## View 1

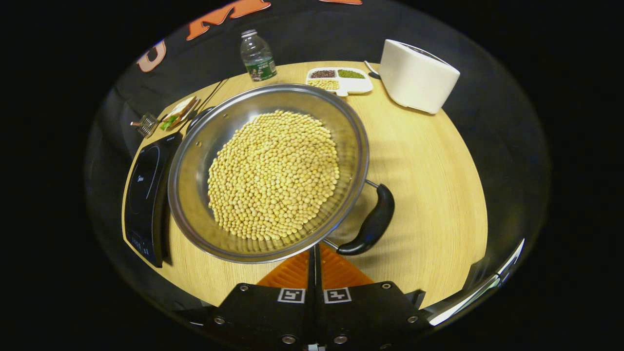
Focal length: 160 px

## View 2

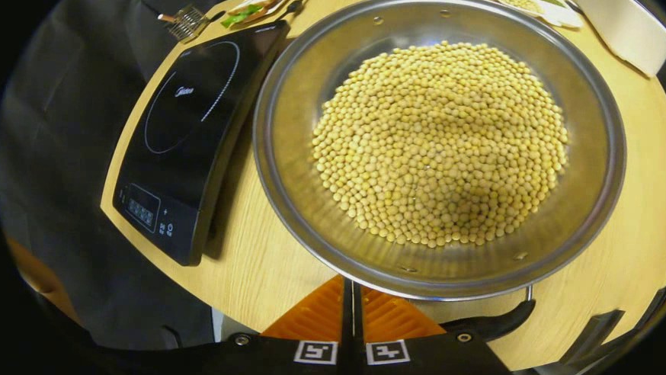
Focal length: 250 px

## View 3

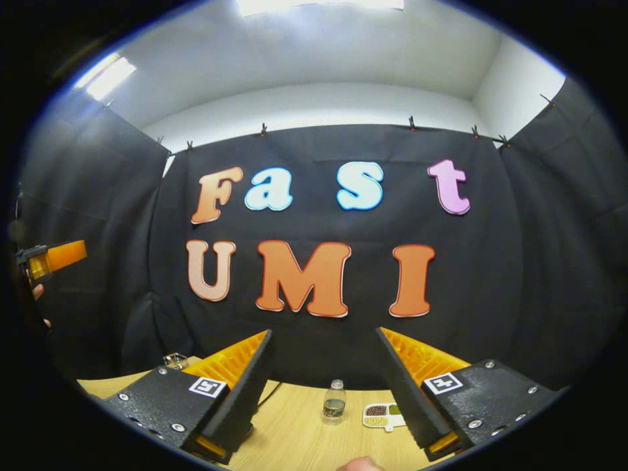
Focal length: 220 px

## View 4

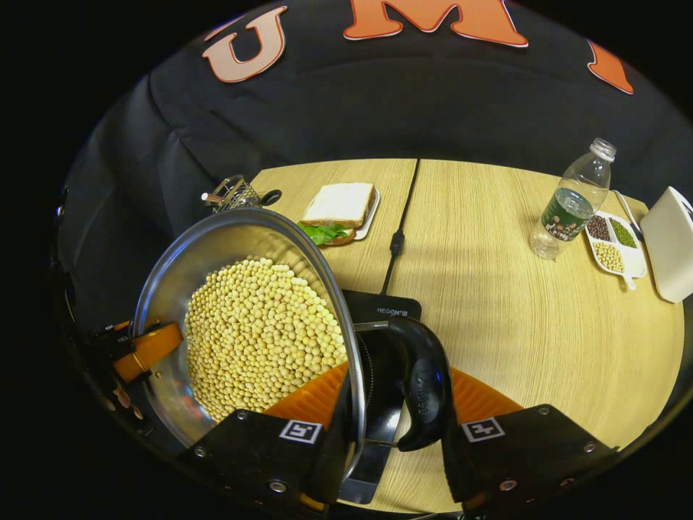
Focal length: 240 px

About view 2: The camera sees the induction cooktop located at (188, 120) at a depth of 9 inches.
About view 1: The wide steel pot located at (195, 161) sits 8 inches from the camera.
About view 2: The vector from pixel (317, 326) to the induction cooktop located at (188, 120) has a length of 10 inches.
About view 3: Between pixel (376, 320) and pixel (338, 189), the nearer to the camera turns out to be pixel (376, 320).
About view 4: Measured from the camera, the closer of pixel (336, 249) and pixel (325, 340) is pixel (325, 340).
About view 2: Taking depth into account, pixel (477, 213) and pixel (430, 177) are 2 inches apart.
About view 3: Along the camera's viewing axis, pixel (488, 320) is 21 inches out.
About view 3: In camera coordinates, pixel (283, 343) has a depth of 26 inches.
